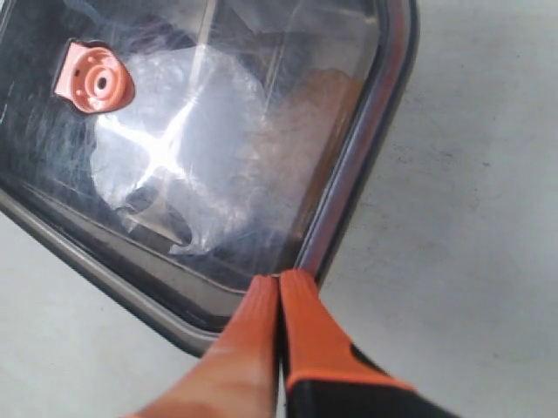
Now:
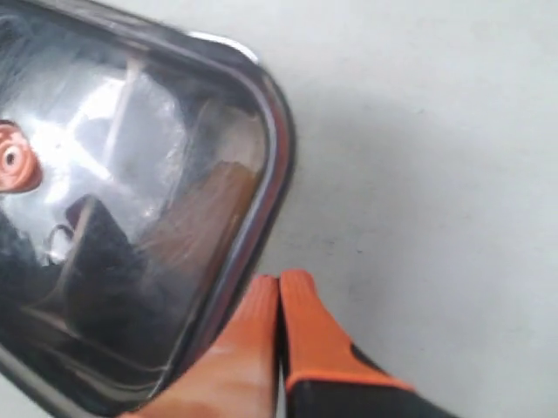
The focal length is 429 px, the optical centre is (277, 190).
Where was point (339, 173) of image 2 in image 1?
[463, 75]
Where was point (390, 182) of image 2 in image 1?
[528, 81]
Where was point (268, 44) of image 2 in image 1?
out of view
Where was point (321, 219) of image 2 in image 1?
[438, 128]
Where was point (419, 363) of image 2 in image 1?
[555, 287]
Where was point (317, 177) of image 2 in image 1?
[435, 80]
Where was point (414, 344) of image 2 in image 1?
[550, 266]
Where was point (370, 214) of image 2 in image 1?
[502, 121]
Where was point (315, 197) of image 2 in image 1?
[431, 104]
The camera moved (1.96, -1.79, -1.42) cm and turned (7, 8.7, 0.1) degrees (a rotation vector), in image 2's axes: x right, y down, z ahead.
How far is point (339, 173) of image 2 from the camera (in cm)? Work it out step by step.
In image 1: (463, 75)
Lens distortion: small
With the camera's turn undone = (463, 75) rotated by (-7, -8.7, -0.1) degrees = (386, 134)
Disparity in x = 386 - 339 = 47 px
Pixels from centre = 386 - 277 = 109 px
Depth = (focal length * move right - pixels from centre * move ahead) / disparity = (429 * 1.96 - 109 * (-1.42)) / 47 = (840.84 - (-154.78)) / 47 = 995.62 / 47 = 21.2 cm
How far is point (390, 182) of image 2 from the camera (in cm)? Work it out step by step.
In image 1: (528, 81)
Lens distortion: small
With the camera's turn undone = (528, 81) rotated by (-7, -8.7, -0.1) degrees = (443, 141)
Disparity in x = 443 - 390 = 53 px
Pixels from centre = 443 - 277 = 166 px
Depth = (focal length * move right - pixels from centre * move ahead) / disparity = (429 * 1.96 - 166 * (-1.42)) / 53 = (840.84 - (-235.72)) / 53 = 1076.56 / 53 = 20.3 cm
